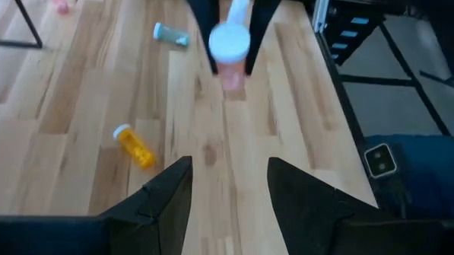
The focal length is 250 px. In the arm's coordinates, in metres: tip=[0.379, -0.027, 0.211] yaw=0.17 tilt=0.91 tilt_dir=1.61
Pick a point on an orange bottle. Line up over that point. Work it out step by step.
Orange bottle: pixel (135, 146)
Spot straight below the gripper: (191, 237)
Gap right in the image ≈ -0.080 m
Gap up in the image ≈ 0.108 m
Image right, in the arm's axes = (cos(yaw), sin(yaw)) = (cos(0.17), sin(0.17)) = (0.986, 0.169)
Image up, in the arm's axes = (-sin(yaw), cos(yaw)) = (-0.169, 0.986)
Move = gap right · image right + gap up · image up = -0.080 · (0.986, 0.169) + 0.108 · (-0.169, 0.986) = (-0.097, 0.093) m
Target = tip + move = (0.379, -0.027) + (-0.097, 0.093) = (0.282, 0.066) m
Length of the move = √((-0.097)² + 0.093²) = 0.134 m
Lined up already (within 0.02 m)? 0.134 ≥ 0.02, so no
